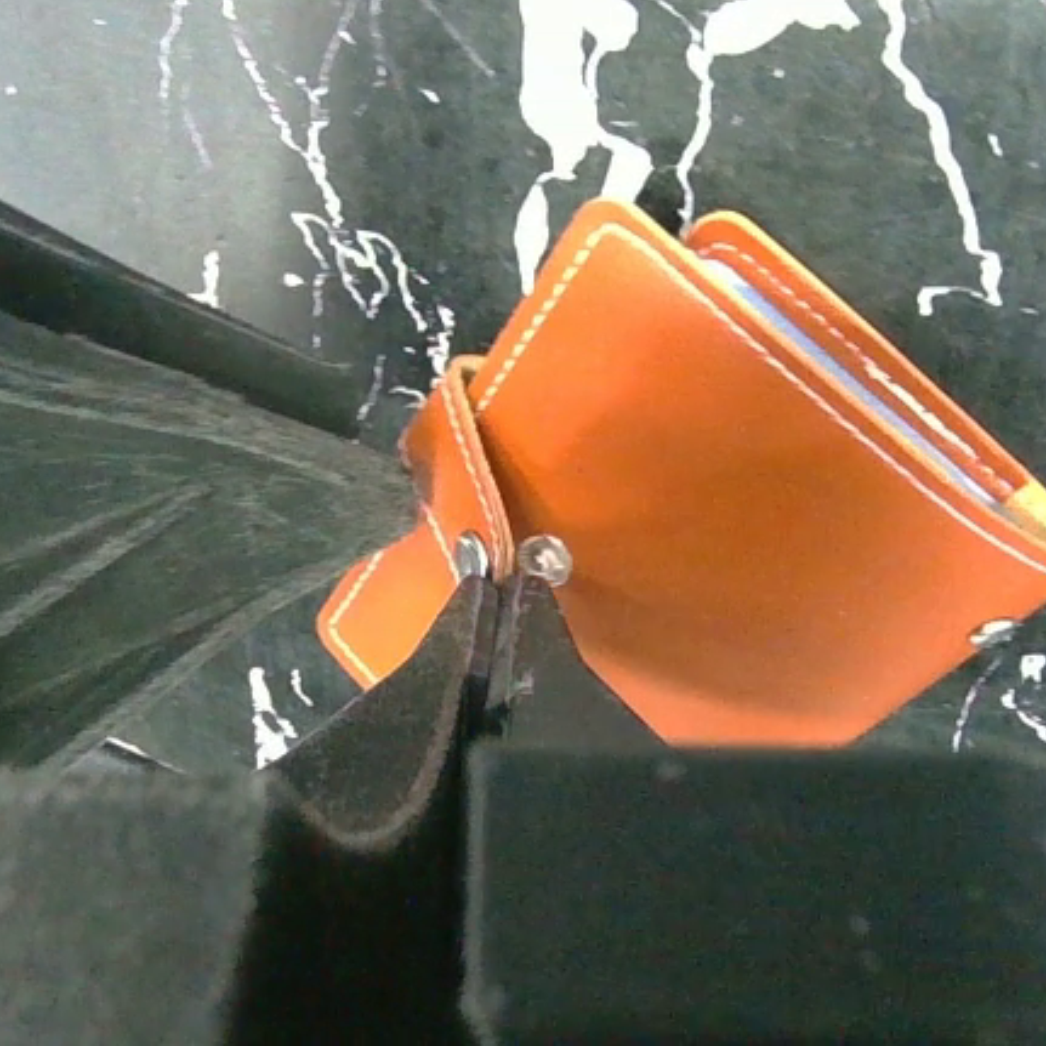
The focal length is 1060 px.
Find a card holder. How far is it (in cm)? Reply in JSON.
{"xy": [692, 425], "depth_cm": 14.3}
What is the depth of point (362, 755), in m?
0.08
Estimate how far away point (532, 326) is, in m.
0.15
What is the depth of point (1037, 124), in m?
0.13
